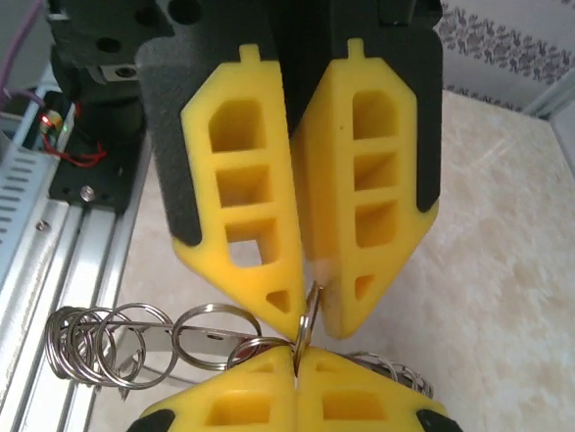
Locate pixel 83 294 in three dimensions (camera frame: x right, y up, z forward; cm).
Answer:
(-17.8, -6.8, 33.7)

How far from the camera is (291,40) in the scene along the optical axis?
0.10m

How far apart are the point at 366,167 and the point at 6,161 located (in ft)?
1.33

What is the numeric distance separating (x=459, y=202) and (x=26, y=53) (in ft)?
1.90

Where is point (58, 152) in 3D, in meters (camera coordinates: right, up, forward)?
(-0.226, 0.063, 0.382)

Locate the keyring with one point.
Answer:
(114, 347)

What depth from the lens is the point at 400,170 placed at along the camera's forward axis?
0.08m

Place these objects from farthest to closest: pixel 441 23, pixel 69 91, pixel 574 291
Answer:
pixel 441 23, pixel 574 291, pixel 69 91

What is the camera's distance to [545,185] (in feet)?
2.11

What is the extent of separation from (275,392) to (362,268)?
0.03 meters

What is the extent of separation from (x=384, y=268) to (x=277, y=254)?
25 mm

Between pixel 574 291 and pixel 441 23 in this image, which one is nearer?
pixel 574 291

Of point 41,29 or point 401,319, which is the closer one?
point 401,319

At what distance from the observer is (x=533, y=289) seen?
1.681 ft

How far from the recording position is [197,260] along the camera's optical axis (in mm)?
77

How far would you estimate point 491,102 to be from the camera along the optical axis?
31.57 inches

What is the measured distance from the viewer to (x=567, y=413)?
0.43 m

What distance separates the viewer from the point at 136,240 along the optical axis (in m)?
0.37
